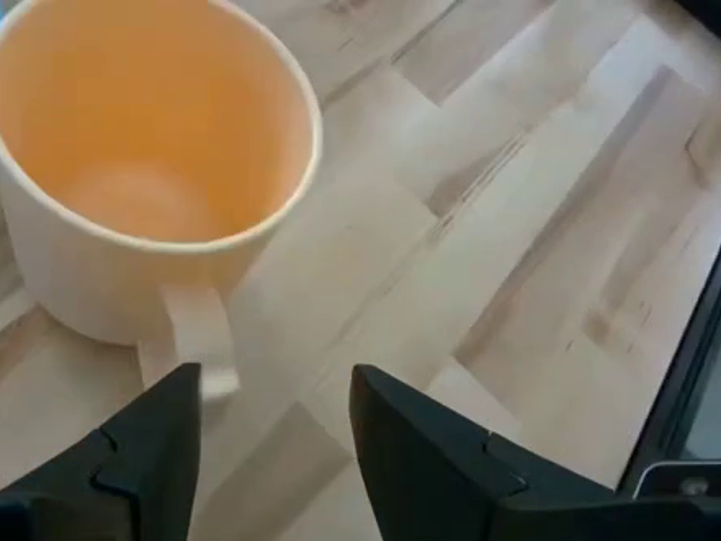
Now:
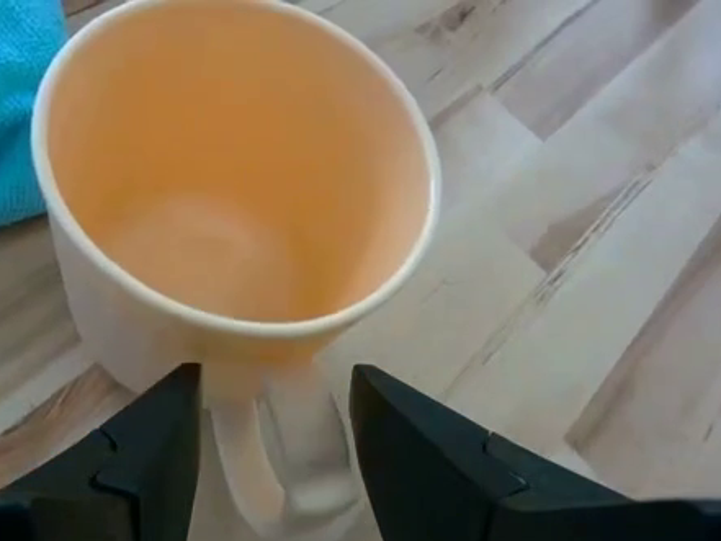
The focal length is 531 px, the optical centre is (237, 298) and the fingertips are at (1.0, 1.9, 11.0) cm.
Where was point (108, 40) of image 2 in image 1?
[39, 21]
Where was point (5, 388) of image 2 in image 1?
out of view
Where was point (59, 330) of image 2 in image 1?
[4, 274]
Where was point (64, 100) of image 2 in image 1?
[2, 73]
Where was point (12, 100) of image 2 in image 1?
out of view
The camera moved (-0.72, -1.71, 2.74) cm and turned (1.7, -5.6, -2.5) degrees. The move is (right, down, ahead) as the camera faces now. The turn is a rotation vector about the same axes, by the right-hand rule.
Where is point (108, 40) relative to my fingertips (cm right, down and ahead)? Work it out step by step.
In image 1: (39, 21)
Lens distortion: too large to triangulate
Depth ≈ 10.4 cm
Right of the camera = (x - centre x) · depth / focal length = (108 - 237) · 10.4 / 531 = -2.5 cm
Down from the camera = (y - centre y) · depth / focal length = (40 - 298) · 10.4 / 531 = -5.1 cm
From the fingertips = (right, down, depth) - fingertips = (-2.5, -5.1, 10.4) - (1.0, 1.9, 11.0) = (-3.5, -7.0, -0.6) cm
Would closing now pinch that exact spot? no
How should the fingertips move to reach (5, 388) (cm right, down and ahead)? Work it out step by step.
In image 1: out of view, so can't triangulate
Depth ≈ 16.6 cm
Right of the camera = (x - centre x) · depth / focal length = (5 - 237) · 16.6 / 531 = -7.3 cm
Down from the camera = (y - centre y) · depth / focal length = (388 - 298) · 16.6 / 531 = 2.8 cm
From the fingertips = (right, down, depth) - fingertips = (-7.3, 2.8, 16.6) - (1.0, 1.9, 11.0) = (-8.3, 0.9, 5.6) cm
Would closing now pinch that exact spot? no
